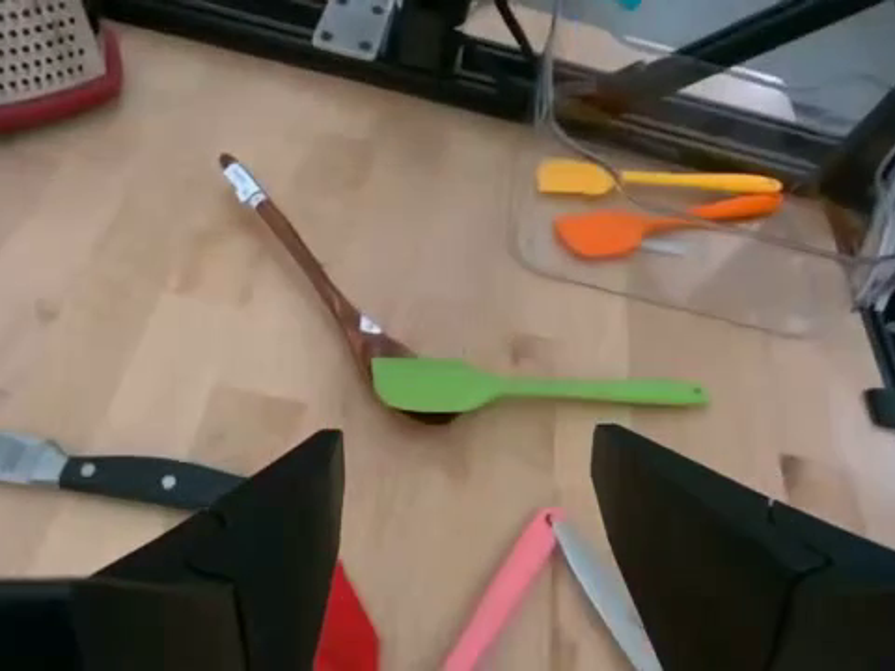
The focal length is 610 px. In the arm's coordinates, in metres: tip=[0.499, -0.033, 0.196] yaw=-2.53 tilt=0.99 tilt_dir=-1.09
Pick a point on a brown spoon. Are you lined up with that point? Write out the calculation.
Brown spoon: at (310, 261)
Where the gripper would land if it went straight down: (346, 636)
Offset right in the image: about -0.036 m
Offset up in the image: about 0.195 m
Image right, in the arm's axes = (cos(yaw), sin(yaw)) = (cos(-2.53), sin(-2.53)) = (-0.819, -0.574)
Image up, in the arm's axes = (-sin(yaw), cos(yaw)) = (0.574, -0.819)
Move = offset right * image right + offset up * image up = -0.036 * (-0.819, -0.574) + 0.195 * (0.574, -0.819) = (0.141, -0.139) m
Target = tip + move = (0.499, -0.033) + (0.141, -0.139) = (0.640, -0.172) m
Length of the move = sqrt(0.141^2 + (-0.139)^2) = 0.198 m
Lined up (within 0.02 m)? 0.198 >= 0.02, so no
